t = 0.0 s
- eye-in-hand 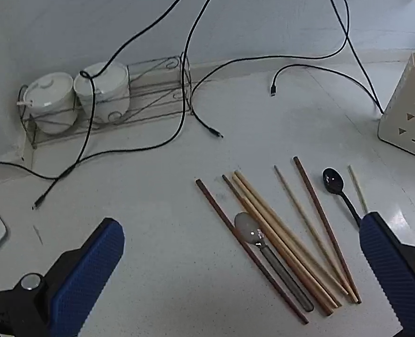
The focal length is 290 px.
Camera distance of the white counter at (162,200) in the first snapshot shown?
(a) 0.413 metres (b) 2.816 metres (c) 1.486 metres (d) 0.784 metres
a
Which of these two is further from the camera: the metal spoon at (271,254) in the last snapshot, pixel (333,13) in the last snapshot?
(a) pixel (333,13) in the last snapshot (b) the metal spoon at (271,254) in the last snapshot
a
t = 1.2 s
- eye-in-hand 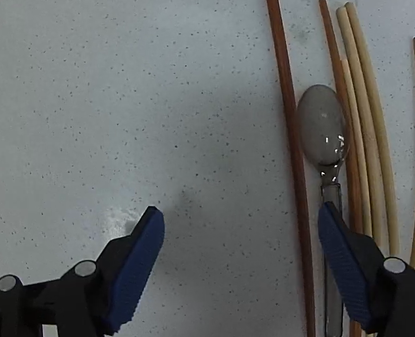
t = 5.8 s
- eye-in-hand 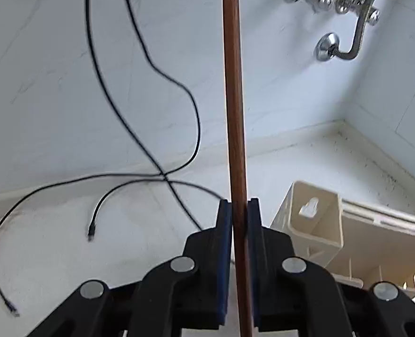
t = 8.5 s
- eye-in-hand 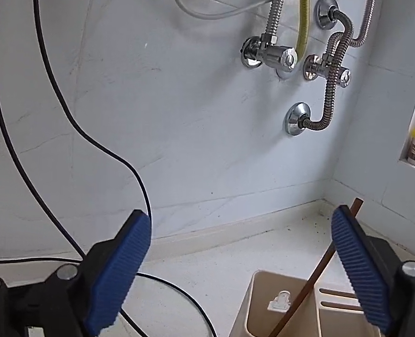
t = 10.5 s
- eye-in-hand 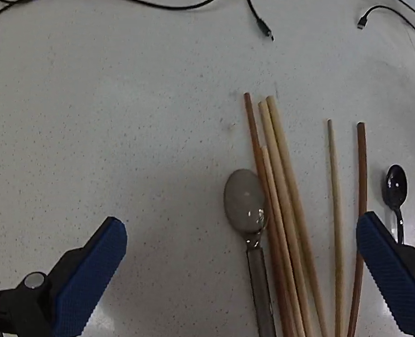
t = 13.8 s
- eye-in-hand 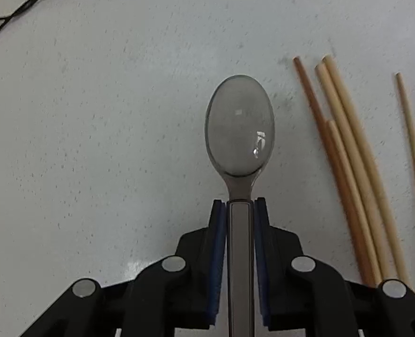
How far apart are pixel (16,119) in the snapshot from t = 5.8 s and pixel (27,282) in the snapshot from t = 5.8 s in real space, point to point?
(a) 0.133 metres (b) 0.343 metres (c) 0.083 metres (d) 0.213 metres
d
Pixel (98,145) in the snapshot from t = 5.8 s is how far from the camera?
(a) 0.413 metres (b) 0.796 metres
a
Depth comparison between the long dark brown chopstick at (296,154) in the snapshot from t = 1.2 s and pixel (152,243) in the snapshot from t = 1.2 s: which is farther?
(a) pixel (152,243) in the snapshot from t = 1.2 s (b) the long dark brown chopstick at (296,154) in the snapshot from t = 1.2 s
b
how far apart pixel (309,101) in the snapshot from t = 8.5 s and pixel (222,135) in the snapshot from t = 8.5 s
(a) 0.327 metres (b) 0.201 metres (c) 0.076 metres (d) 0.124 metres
b
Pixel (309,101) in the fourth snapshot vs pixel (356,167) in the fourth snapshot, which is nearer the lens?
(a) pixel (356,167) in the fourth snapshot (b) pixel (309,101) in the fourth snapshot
b
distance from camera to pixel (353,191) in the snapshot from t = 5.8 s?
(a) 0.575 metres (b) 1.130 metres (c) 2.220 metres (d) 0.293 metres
a
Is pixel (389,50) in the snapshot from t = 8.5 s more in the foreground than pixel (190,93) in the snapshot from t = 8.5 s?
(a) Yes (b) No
b
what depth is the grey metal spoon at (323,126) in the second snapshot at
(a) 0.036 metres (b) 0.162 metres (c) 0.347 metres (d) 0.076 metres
b
